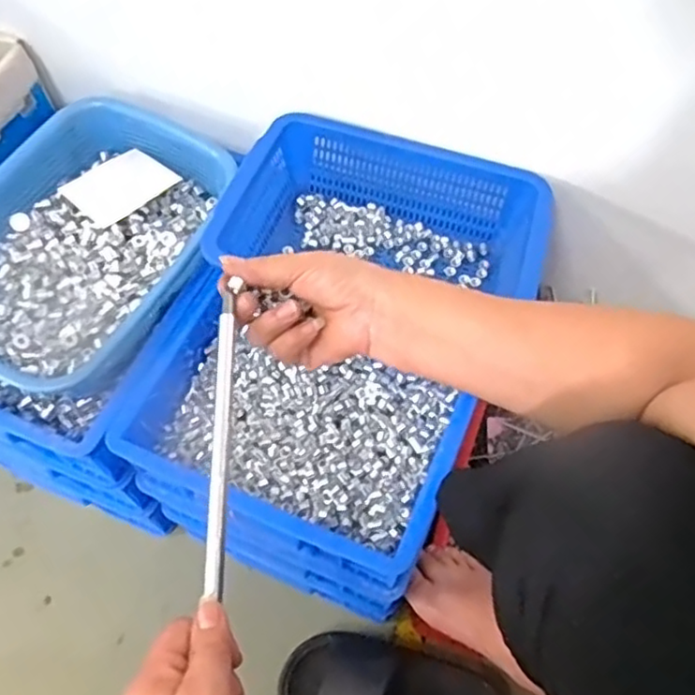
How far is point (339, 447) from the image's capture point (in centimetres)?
65.2

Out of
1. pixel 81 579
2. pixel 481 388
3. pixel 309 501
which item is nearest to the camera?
pixel 481 388

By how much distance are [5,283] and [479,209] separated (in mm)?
538

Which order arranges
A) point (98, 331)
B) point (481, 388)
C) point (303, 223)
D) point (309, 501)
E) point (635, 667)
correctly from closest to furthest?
point (635, 667) → point (481, 388) → point (309, 501) → point (98, 331) → point (303, 223)

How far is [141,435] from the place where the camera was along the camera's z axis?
2.253 feet

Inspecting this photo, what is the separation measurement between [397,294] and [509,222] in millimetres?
324

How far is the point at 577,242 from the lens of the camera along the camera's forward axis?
2.538 ft

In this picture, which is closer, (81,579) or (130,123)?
(130,123)

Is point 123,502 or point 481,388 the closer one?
point 481,388

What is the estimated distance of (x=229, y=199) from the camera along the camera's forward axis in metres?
0.636

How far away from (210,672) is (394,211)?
54.5 centimetres

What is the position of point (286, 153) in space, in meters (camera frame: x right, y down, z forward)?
(-0.068, -0.217, 0.725)

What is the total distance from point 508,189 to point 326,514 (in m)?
0.389

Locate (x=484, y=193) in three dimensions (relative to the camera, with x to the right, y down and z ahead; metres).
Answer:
(0.150, -0.169, 0.712)

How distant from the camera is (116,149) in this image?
0.800m

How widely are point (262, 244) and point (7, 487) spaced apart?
53.7 cm

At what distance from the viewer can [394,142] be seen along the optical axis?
70.6 centimetres

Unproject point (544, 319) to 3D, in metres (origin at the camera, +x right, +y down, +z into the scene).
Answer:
(0.126, -0.018, 0.417)

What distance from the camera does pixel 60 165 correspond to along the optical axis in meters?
0.783

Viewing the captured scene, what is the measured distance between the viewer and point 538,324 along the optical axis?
1.364 ft

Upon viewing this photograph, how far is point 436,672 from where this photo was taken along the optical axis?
73.5 centimetres

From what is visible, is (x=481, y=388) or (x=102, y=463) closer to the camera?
(x=481, y=388)

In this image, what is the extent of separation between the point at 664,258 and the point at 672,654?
0.511m
